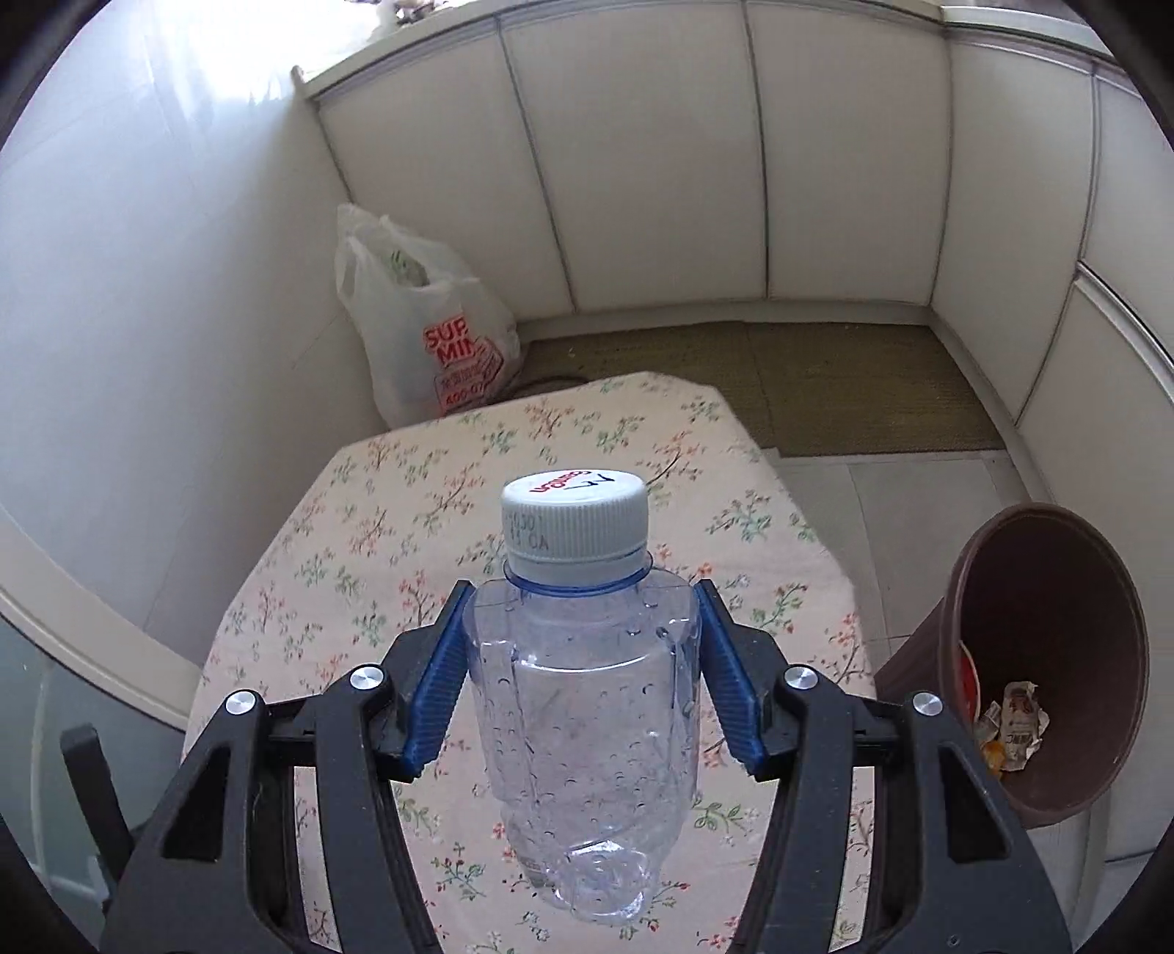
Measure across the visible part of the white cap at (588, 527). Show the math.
Actual span ≈ 3.2 cm
Endpoints: (503, 527), (647, 527)
Span in pixels = 647 − 503 = 144 px
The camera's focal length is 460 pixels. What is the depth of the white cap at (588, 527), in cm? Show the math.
Distance from the camera = focal length × actual span / span in pixels = 460 × 3.2 / 144 = 10.2 cm
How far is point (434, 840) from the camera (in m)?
0.221
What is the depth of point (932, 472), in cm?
59.8
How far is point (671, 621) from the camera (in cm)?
9.3
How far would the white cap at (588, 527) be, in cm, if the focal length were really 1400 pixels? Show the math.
Distance from the camera = focal length × actual span / span in pixels = 1400 × 3.2 / 144 = 31.1 cm
